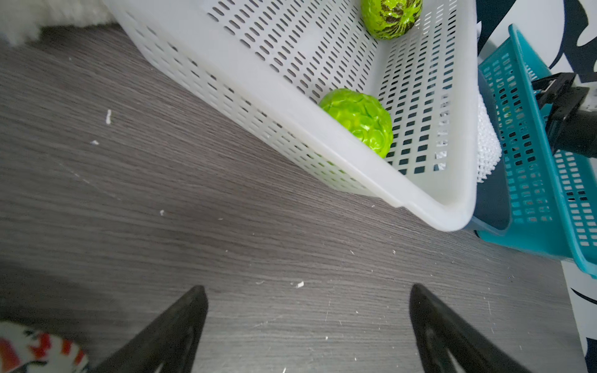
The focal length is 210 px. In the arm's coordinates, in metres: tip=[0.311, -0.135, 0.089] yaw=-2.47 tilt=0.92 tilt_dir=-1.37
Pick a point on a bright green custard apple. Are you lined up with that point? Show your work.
Bright green custard apple: at (353, 108)
Going straight down, the gripper lands at: (254, 281)
Offset right in the picture ≈ 0.045 m
Offset up in the picture ≈ 0.113 m
Picture right, in the arm's axes = (cos(yaw), sin(yaw)) = (cos(-2.47), sin(-2.47)) = (-0.783, -0.622)
Picture up, in the arm's axes = (-sin(yaw), cos(yaw)) = (0.622, -0.783)
Move = offset right * picture right + offset up * picture up = 0.045 * (-0.783, -0.622) + 0.113 * (0.622, -0.783) = (0.035, -0.116) m
Goal = tip + move = (0.311, -0.135) + (0.035, -0.116) = (0.346, -0.251) m
Length of the move = sqrt(0.035^2 + (-0.116)^2) = 0.121 m
Lined up (within 0.02 m)? 0.121 >= 0.02, so no
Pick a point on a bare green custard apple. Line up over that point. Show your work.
Bare green custard apple: at (390, 17)
Going straight down, the gripper lands at: (254, 281)
Offset right in the picture ≈ 0.133 m
Offset up in the picture ≈ 0.273 m
Picture right, in the arm's axes = (cos(yaw), sin(yaw)) = (cos(-2.47), sin(-2.47)) = (-0.783, -0.622)
Picture up, in the arm's axes = (-sin(yaw), cos(yaw)) = (0.622, -0.783)
Move = offset right * picture right + offset up * picture up = 0.133 * (-0.783, -0.622) + 0.273 * (0.622, -0.783) = (0.066, -0.296) m
Goal = tip + move = (0.311, -0.135) + (0.066, -0.296) = (0.377, -0.431) m
Length of the move = sqrt(0.066^2 + (-0.296)^2) = 0.303 m
Lined up already (within 0.02 m)? 0.303 >= 0.02, so no
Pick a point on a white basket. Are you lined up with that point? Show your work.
White basket: at (237, 65)
Going straight down, the gripper lands at: (254, 281)
Offset right in the picture ≈ -0.044 m
Offset up in the picture ≈ 0.076 m
Picture right, in the arm's axes = (cos(yaw), sin(yaw)) = (cos(-2.47), sin(-2.47)) = (-0.783, -0.622)
Picture up, in the arm's axes = (-sin(yaw), cos(yaw)) = (0.622, -0.783)
Move = offset right * picture right + offset up * picture up = -0.044 * (-0.783, -0.622) + 0.076 * (0.622, -0.783) = (0.082, -0.032) m
Goal = tip + move = (0.311, -0.135) + (0.082, -0.032) = (0.393, -0.167) m
Length of the move = sqrt(0.082^2 + (-0.032)^2) = 0.088 m
Lined up (within 0.02 m)? 0.088 >= 0.02, so no
